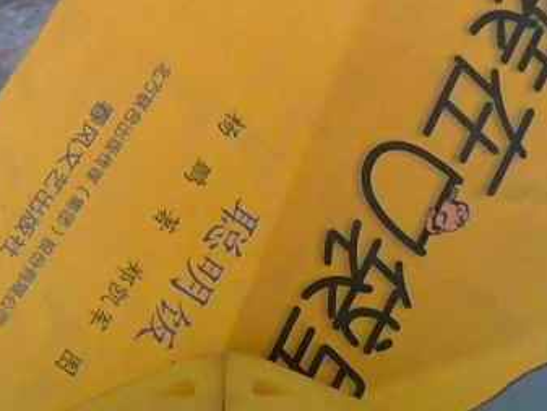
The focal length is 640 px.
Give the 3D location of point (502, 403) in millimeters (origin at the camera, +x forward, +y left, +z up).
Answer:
(106, -36, -31)

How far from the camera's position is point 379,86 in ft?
0.331

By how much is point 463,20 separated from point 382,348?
54 millimetres

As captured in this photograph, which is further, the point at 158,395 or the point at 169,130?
the point at 169,130

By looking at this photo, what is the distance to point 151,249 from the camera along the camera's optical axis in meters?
0.104

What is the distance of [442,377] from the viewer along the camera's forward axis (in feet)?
0.347

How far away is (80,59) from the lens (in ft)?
0.333

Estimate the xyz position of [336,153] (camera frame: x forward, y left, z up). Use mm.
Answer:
(102, -10, 8)

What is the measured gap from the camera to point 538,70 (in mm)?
101

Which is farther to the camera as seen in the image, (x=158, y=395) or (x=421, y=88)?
(x=421, y=88)

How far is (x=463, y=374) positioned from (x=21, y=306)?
0.239ft

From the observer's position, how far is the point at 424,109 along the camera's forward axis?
0.101m

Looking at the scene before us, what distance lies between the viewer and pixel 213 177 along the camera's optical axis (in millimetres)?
102

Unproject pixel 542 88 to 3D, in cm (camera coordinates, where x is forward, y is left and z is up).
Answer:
(10.2, -4.2, 1.9)

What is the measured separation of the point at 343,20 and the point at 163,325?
0.057 meters

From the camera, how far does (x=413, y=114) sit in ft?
0.333

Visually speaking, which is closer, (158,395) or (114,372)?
(158,395)

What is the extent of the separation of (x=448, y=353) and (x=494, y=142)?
0.034 metres

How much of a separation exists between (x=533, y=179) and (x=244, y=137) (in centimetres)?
4.6

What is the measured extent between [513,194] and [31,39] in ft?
0.271

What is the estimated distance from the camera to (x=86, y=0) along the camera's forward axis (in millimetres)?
101
